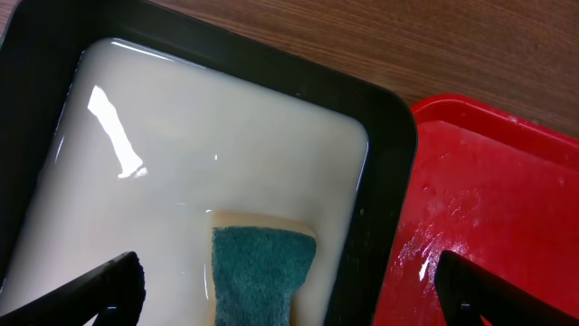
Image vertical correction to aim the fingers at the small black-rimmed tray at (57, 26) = up
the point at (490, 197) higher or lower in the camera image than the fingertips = higher
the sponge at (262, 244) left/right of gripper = left
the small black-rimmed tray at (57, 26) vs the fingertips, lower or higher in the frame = higher
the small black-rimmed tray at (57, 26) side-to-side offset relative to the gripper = left by 10.6 cm
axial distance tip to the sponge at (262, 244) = 4.1 cm
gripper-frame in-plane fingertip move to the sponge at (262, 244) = left by 1.2 cm, then down by 2.6 cm
